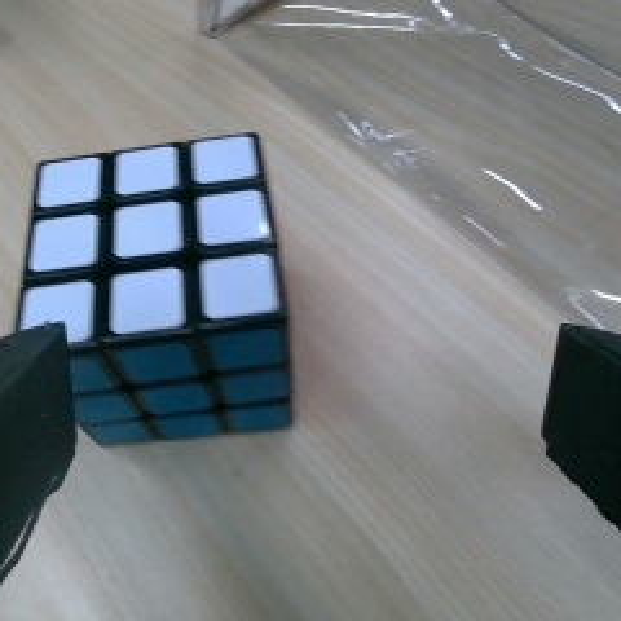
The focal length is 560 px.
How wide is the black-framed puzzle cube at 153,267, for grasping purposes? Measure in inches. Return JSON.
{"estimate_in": 2.1}
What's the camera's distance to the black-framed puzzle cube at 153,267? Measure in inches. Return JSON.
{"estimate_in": 4.7}
